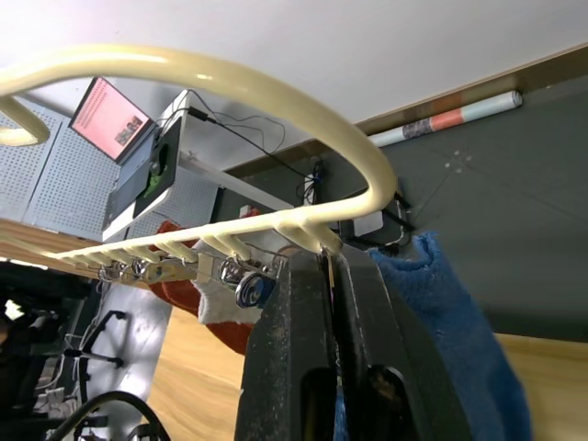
Prompt: Is the point at (220, 416) nearer the camera than the point at (156, 378) is?
Response: Yes.

Prompt: Give me the depth of the point at (445, 135).
Response: About 114.8cm.

Prompt: Which is the far one, the point at (308, 214) or the point at (546, 400)?
Response: The point at (546, 400).

Prompt: Check if the point at (365, 327) is closer to camera than the point at (95, 90).
Response: Yes.

Prompt: What's the 3D distance the point at (156, 378) to the point at (220, 416)?
Response: About 22.0cm.

